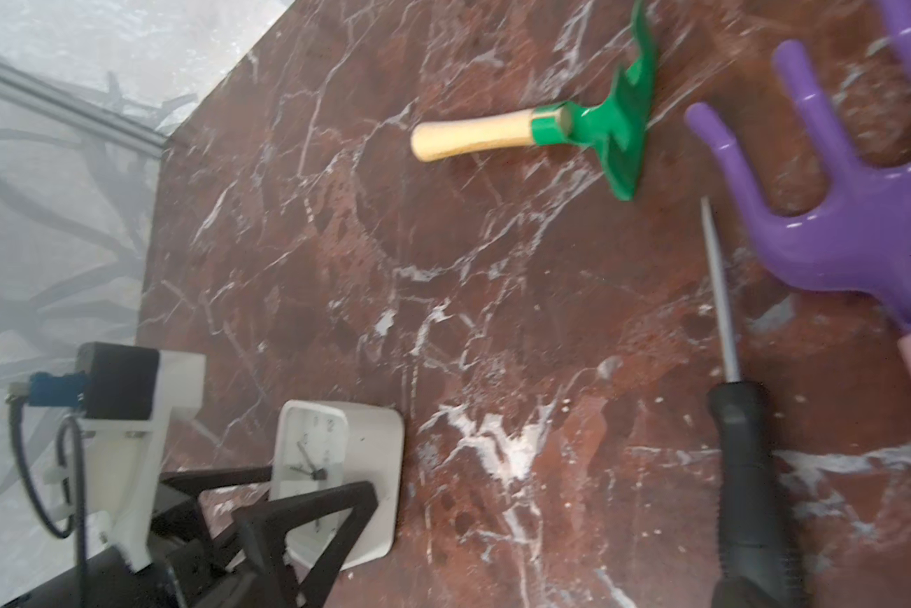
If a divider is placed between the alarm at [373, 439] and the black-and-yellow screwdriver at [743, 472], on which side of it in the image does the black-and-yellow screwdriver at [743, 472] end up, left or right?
Right.
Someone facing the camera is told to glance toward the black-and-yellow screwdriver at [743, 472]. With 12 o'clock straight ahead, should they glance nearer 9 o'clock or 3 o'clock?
9 o'clock.
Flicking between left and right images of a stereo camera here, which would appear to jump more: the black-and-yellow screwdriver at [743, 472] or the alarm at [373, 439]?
The black-and-yellow screwdriver.
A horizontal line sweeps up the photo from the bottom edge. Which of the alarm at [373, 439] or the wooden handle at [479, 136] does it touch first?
The alarm.
